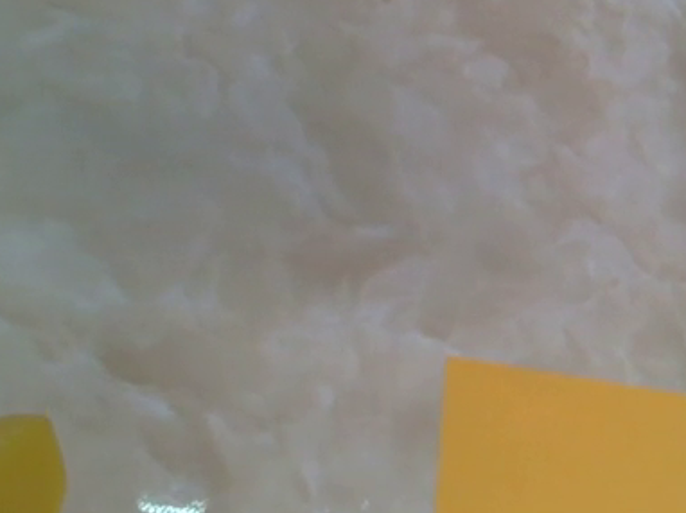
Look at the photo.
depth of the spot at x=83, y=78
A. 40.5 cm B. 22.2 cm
B.
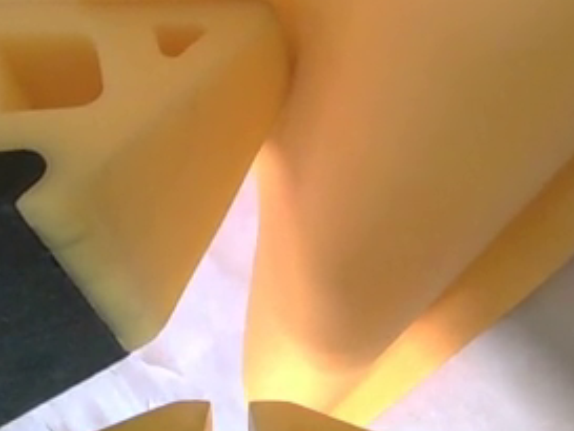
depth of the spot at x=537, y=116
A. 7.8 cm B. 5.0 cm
A.
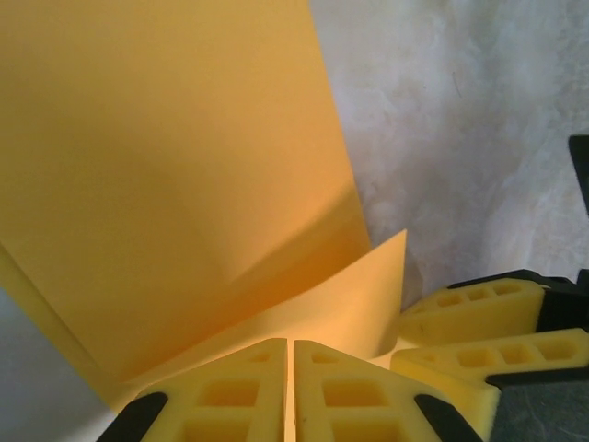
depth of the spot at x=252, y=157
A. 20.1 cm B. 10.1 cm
B.
